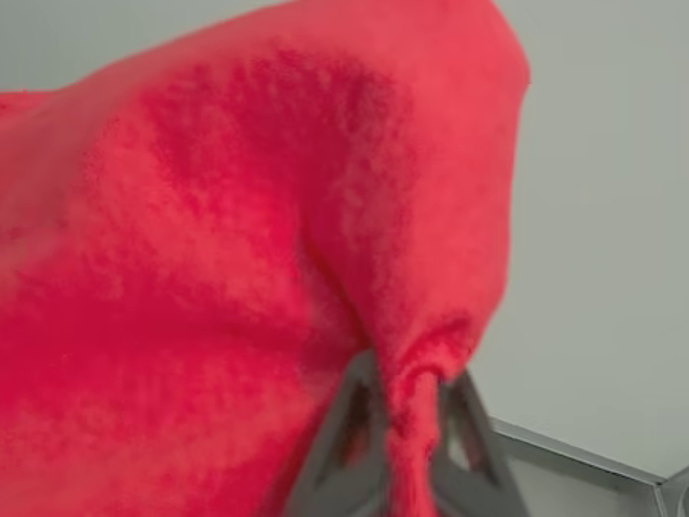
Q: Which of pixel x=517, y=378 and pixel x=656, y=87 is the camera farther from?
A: pixel x=517, y=378
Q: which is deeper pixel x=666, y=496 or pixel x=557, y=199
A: pixel x=666, y=496
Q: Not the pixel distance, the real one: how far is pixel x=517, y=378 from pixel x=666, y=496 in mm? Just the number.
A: 267
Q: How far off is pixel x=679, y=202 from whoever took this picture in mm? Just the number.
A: 593
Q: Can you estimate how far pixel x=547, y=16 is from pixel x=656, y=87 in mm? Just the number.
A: 100
